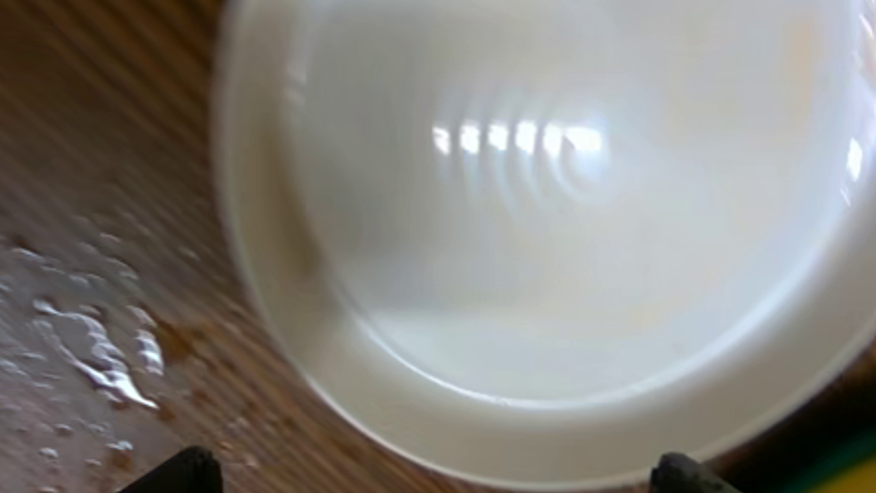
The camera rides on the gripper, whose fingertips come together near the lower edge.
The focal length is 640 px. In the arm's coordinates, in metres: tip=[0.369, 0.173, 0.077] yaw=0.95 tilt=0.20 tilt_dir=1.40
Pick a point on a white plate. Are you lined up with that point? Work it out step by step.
White plate: pixel (604, 113)
Spot straight below the gripper: (376, 272)
Error right in the picture ≈ 0.061 m
Error up in the picture ≈ 0.041 m
Picture right, in the arm's axes = (cos(yaw), sin(yaw)) = (cos(0.95), sin(0.95)) = (0.582, 0.813)
Picture up, in the arm's axes = (-sin(yaw), cos(yaw)) = (-0.813, 0.582)
Move = error right · picture right + error up · picture up = 0.061 · (0.582, 0.813) + 0.041 · (-0.813, 0.582) = (0.002, 0.073) m
New position = tip + move = (0.369, 0.173) + (0.002, 0.073) = (0.371, 0.246) m
Length of the move = √(0.002² + 0.073²) = 0.073 m
Lined up (within 0.02 m)? 0.073 ≥ 0.02, so no
